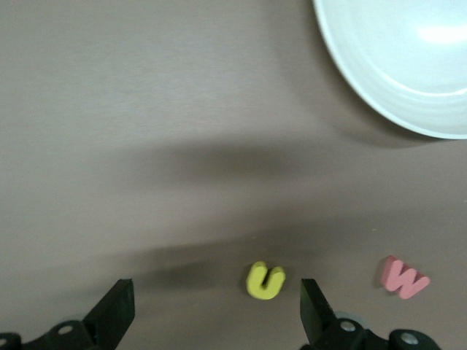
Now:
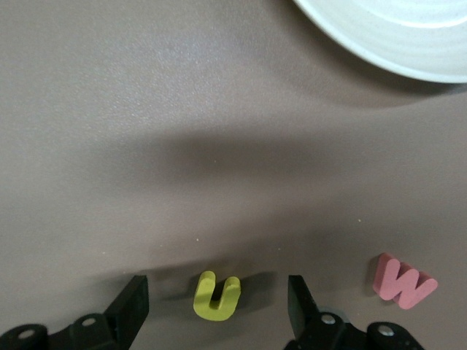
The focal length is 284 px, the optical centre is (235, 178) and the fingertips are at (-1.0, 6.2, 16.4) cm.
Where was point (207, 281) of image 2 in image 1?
[260, 269]
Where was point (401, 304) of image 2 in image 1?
[401, 295]
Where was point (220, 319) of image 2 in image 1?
[267, 298]
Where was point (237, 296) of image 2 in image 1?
[281, 282]
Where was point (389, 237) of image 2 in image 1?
[395, 243]
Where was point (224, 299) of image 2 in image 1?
[271, 283]
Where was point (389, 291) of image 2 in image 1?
[392, 284]
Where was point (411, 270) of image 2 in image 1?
[411, 269]
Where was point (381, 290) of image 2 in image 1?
[387, 284]
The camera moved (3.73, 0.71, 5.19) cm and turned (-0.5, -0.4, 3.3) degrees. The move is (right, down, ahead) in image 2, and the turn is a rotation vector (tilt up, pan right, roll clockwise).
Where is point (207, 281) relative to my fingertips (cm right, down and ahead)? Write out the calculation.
In image 1: (260, 269)
Lens distortion: small
Corrected for the turn = (260, 269) rotated by (0.5, 0.4, -3.3) degrees = (267, 265)
Shift in x = 267 − 207 = 60 px
Pixels from centre = 267 − 235 = 32 px
Depth = (focal length × move right − pixels from centre × move ahead) ÷ shift = (284 × 3.73 − 32 × 5.19) ÷ 60 = (1059.32 − 166.08) ÷ 60 = 893.24 ÷ 60 = 14.9 cm
Right of the camera = (x − centre x) × depth ÷ focal length = (207 − 235) × 14.9 ÷ 284 = -1.5 cm
Down from the camera = (y − centre y) × depth ÷ focal length = (281 − 178) × 14.9 ÷ 284 = 5.4 cm
From the fingertips = (right, down, depth) − fingertips = (-1.5, 5.4, 14.9) − (-1.0, 6.2, 16.4) = (-0.5, -0.8, -1.5) cm
Between the fingers? yes
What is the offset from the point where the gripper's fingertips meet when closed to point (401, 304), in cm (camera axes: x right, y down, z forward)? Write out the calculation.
In image 1: (401, 295)
Lens distortion: small
Corrected for the turn = (401, 295) rotated by (0.5, 0.4, -3.3) degrees = (410, 283)
Shift in y = 283 − 304 = -21 px
Pixels from centre = 283 − 178 = 105 px
Depth = (focal length × move down − pixels from centre × move ahead) ÷ shift = (284 × 0.71 − 105 × 5.19) ÷ (-21) = (201.64 − 544.95) ÷ (-21) = -343.31 ÷ (-21) = 16.3 cm
Right of the camera ≈ 9.7 cm
Down from the camera ≈ 7.4 cm
From the fingertips = (right, down, depth) − fingertips = (9.7, 7.4, 16.3) − (-1.0, 6.2, 16.4) = (10.7, 1.2, -0.1) cm
Between the fingers? no
